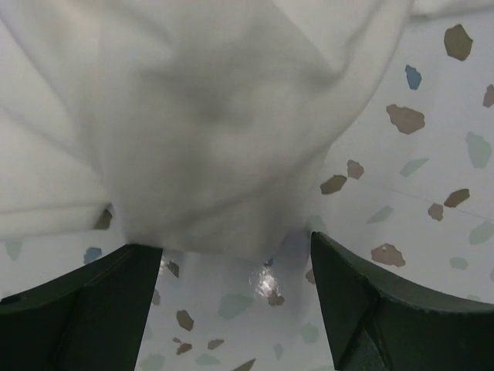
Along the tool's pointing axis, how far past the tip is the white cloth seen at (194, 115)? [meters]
~0.01 m
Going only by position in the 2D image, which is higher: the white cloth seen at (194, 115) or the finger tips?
the white cloth seen at (194, 115)
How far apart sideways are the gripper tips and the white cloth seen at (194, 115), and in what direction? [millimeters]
left: 12 mm
